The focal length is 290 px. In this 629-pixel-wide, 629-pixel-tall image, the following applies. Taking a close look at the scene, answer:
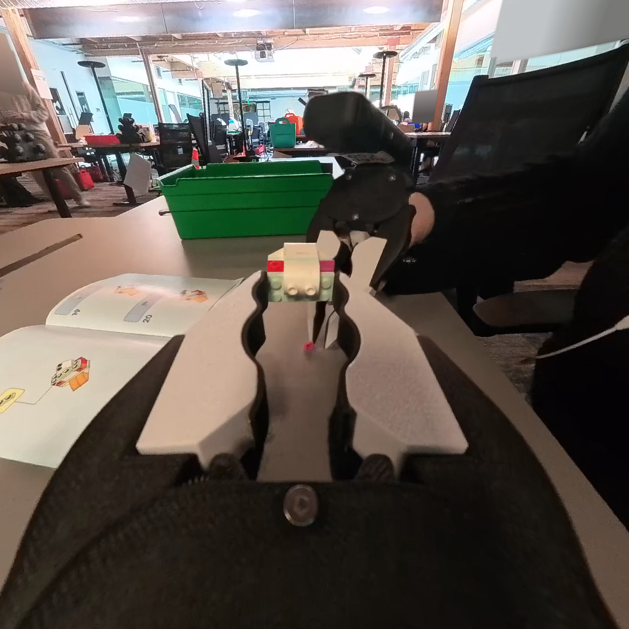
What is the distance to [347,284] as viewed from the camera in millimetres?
123

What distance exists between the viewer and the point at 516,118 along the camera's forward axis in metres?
0.770

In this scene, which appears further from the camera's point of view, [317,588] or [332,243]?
[332,243]

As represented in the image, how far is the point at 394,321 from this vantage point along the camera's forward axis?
0.334 feet

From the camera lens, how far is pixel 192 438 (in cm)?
6.4

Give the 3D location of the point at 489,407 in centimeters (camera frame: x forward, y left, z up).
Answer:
(7.4, -4.2, -2.2)

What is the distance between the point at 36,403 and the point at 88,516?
0.217 metres

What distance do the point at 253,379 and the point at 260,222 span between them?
0.467 metres

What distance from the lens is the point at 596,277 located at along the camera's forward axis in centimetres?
25.5

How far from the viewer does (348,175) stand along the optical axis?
0.864 ft

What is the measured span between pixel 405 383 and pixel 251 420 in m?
0.040

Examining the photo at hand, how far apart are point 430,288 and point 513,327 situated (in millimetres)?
168

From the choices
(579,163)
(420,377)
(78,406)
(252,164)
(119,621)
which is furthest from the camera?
(252,164)

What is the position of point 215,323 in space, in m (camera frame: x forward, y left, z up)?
(0.098, 0.034, -0.003)

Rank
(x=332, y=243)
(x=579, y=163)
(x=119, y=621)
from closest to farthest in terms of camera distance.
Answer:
1. (x=119, y=621)
2. (x=332, y=243)
3. (x=579, y=163)

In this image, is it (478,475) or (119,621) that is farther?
(478,475)

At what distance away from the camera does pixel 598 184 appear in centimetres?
30.8

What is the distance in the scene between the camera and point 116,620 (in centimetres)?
3.9

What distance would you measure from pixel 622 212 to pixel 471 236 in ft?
0.445

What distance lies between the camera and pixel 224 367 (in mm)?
81

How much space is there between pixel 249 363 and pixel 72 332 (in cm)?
28.1

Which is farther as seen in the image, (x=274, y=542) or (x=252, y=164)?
(x=252, y=164)

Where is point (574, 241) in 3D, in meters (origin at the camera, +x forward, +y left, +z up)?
(0.351, -0.301, 0.086)
